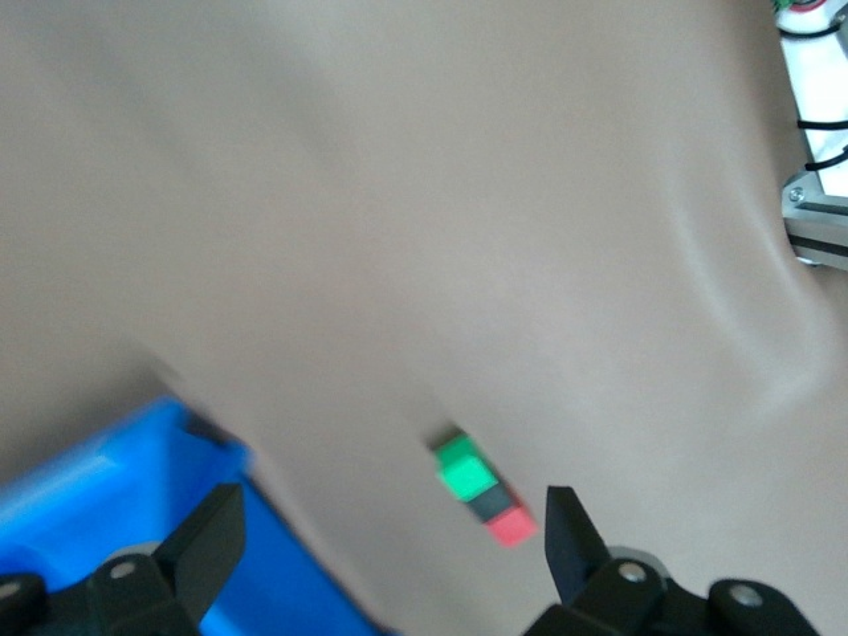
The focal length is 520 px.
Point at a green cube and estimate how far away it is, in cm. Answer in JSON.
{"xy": [467, 473], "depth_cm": 44.8}
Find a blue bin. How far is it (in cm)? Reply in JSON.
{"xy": [122, 489], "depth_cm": 44.5}
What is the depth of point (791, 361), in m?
0.463
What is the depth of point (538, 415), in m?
0.462
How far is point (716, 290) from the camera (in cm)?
43.8
